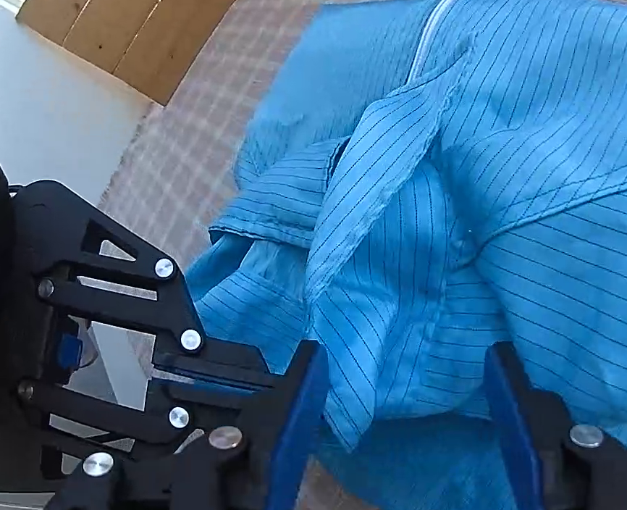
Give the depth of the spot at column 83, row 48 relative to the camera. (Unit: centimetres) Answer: 54.2
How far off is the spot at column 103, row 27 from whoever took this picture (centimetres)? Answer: 53.9
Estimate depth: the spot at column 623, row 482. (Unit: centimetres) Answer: 5.3
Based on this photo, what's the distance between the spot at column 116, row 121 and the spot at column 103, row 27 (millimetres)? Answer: 166
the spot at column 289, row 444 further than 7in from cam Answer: nope
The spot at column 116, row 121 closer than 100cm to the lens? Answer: yep
